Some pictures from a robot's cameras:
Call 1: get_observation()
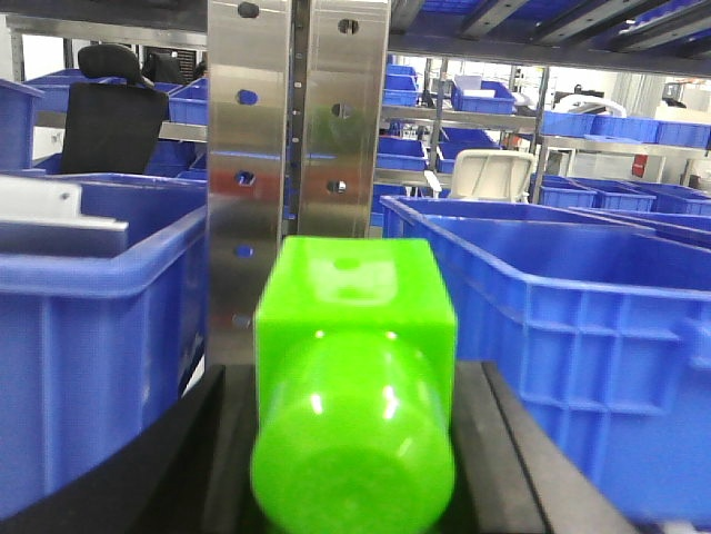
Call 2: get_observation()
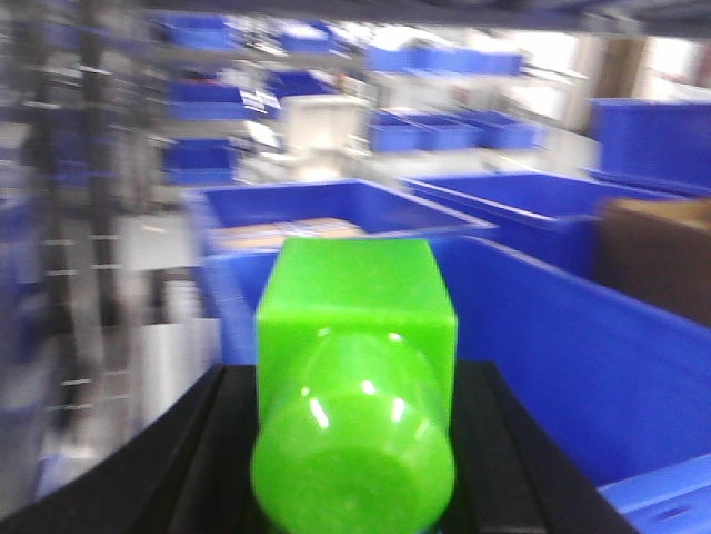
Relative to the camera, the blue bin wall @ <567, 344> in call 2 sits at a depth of 20.6 inches.
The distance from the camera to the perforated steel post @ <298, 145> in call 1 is 13.1 inches.
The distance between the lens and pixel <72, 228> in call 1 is 10.3 inches.
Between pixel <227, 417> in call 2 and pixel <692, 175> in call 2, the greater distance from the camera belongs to pixel <692, 175> in call 2.
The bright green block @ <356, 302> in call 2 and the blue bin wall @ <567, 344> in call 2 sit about 19.2 inches from each other.
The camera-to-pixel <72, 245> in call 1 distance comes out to 10.4 inches.
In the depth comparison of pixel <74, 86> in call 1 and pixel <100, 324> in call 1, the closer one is pixel <100, 324> in call 1.
